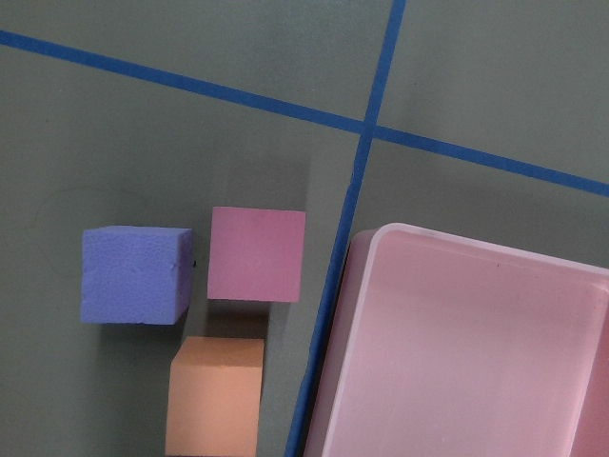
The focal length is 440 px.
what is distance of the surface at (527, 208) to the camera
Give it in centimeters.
36.2 centimeters
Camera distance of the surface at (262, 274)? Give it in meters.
0.287 meters
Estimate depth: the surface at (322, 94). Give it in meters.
0.342 meters
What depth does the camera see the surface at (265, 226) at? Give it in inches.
11.3 inches
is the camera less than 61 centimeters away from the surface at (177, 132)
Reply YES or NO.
YES
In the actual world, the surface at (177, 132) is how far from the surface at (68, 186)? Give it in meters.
0.091 meters
